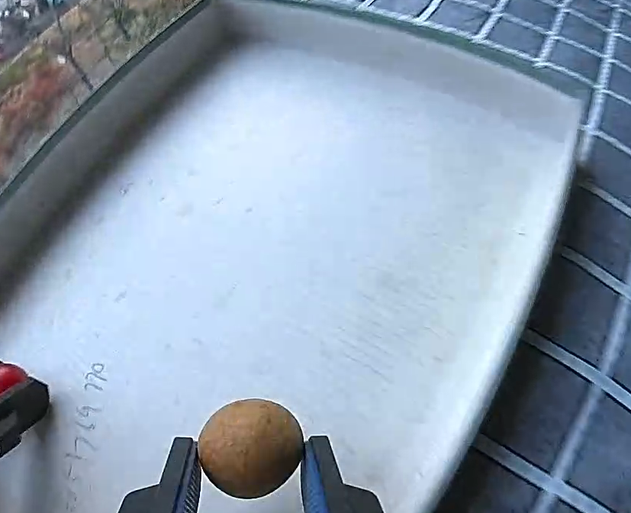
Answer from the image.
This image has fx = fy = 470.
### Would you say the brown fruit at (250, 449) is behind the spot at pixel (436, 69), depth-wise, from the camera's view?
No.

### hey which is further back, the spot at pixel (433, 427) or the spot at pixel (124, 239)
spot at pixel (124, 239)

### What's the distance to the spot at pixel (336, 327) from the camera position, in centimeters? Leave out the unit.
16.4

